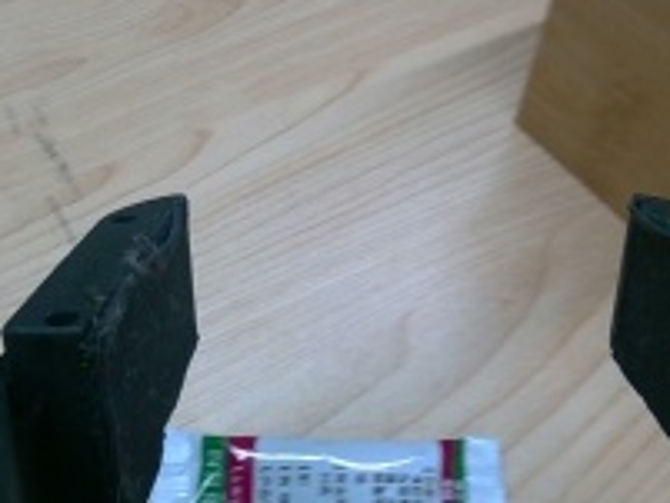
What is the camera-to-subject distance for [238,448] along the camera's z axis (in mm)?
170

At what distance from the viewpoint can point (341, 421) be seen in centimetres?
18.3

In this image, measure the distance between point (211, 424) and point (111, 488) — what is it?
4.17 inches

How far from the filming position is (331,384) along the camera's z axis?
7.45 inches

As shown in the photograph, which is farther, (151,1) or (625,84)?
(151,1)

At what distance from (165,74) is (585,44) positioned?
0.477 ft

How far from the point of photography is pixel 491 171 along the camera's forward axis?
23.8cm

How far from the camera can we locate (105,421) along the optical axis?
0.076m

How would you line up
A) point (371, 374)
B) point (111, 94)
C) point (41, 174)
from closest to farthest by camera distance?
1. point (371, 374)
2. point (41, 174)
3. point (111, 94)

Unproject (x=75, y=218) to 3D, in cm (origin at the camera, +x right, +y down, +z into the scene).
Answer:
(-7.9, -1.0, 22.2)

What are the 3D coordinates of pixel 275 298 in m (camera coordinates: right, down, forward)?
(-0.017, 0.013, 0.206)

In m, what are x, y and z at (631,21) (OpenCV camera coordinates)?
(0.080, -0.062, 0.194)

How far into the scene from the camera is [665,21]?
185mm

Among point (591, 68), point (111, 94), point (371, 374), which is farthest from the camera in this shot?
point (111, 94)

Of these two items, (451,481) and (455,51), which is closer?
(451,481)

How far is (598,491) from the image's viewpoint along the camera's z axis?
173 mm

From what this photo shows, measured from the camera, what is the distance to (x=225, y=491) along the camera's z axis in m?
0.165

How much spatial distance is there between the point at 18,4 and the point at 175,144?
0.105 meters

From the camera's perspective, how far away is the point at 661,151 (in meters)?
0.202

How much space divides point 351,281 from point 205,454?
2.59 inches

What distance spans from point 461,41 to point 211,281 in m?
0.144

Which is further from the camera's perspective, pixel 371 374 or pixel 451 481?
pixel 371 374

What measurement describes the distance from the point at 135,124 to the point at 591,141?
0.150 metres
